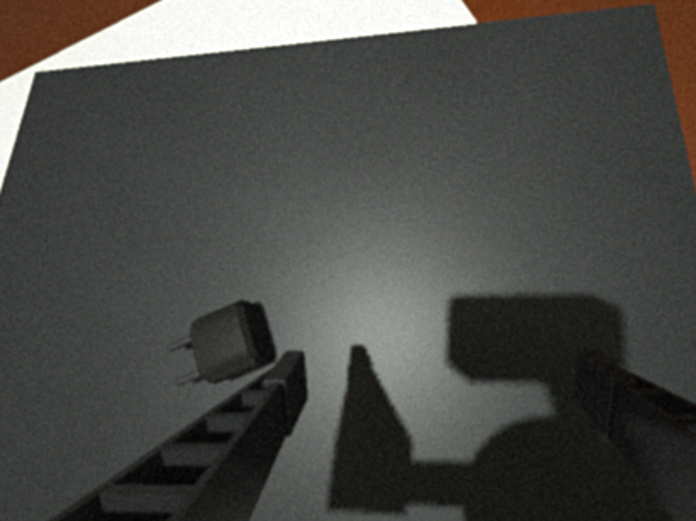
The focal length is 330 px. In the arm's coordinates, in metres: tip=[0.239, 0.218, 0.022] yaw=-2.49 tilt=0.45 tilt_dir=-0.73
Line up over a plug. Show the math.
Plug: pixel (226, 343)
Going straight down, the gripper lands at: (438, 363)
Error right in the picture ~ -0.105 m
Error up in the picture ~ 0.011 m
Picture right, in the arm's axes = (cos(yaw), sin(yaw)) = (cos(-2.49), sin(-2.49)) = (-0.795, -0.606)
Picture up, in the arm's axes = (-sin(yaw), cos(yaw)) = (0.606, -0.795)
Move = error right * picture right + error up * picture up = -0.105 * (-0.795, -0.606) + 0.011 * (0.606, -0.795) = (0.090, 0.055) m
Goal = tip + move = (0.239, 0.218) + (0.090, 0.055) = (0.329, 0.273) m
Length of the move = sqrt(0.090**2 + 0.055**2) = 0.105 m
Lined up before the move (within 0.02 m)? 0.105 >= 0.02, so no
